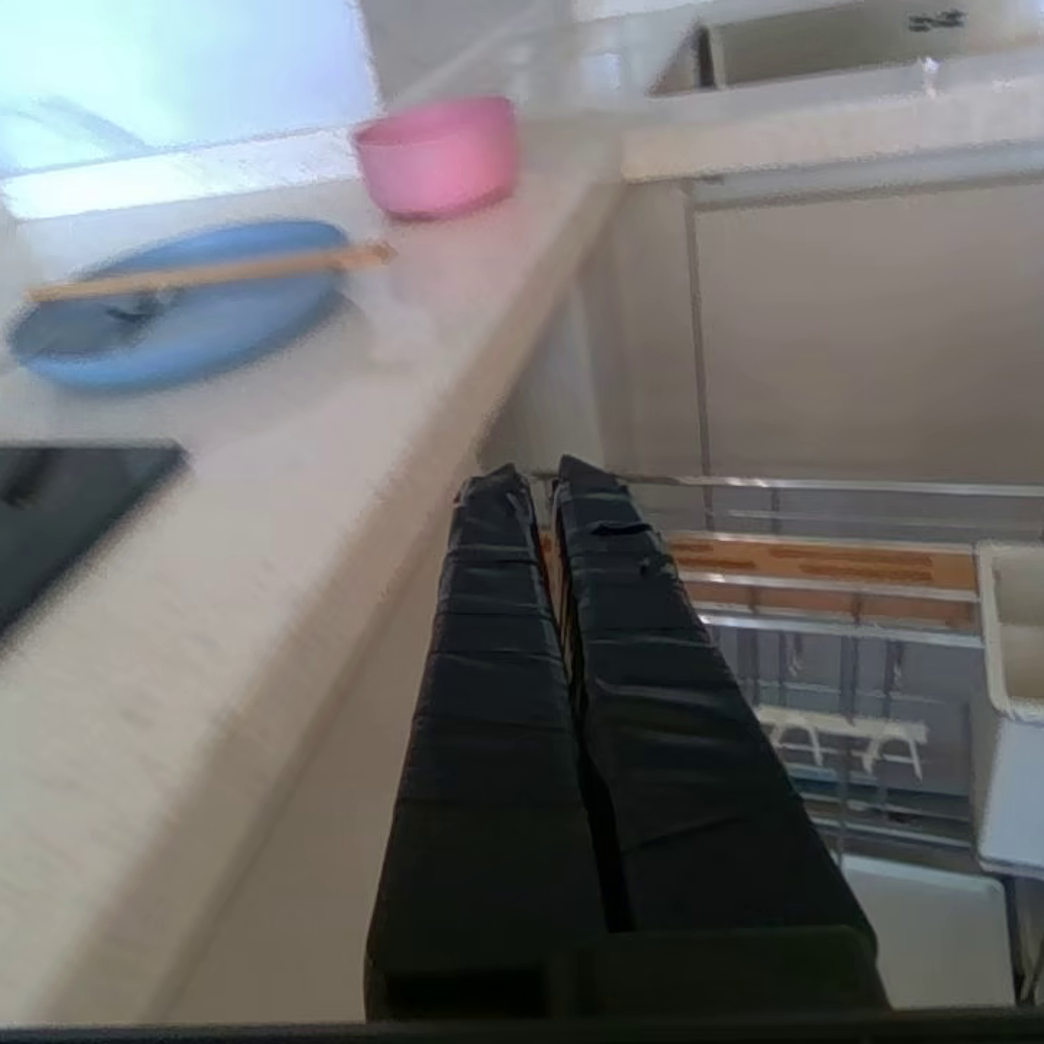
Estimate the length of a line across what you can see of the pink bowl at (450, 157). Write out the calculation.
True size ≈ 11.0 cm
Edge pixels: (361, 174), (519, 145)
Apparent size = √((519 - 361)² + (174 - 145)²) = 161 px
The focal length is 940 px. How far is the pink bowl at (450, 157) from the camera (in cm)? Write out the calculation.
Depth = focal length × true size / apparent size = 940 × 11.0 / 161 = 64.2 cm
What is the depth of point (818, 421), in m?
0.839
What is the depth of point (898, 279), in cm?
73.9
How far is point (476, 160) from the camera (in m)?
0.623
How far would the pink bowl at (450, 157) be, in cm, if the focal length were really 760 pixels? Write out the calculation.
Depth = focal length × true size / apparent size = 760 × 11.0 / 161 = 51.9 cm
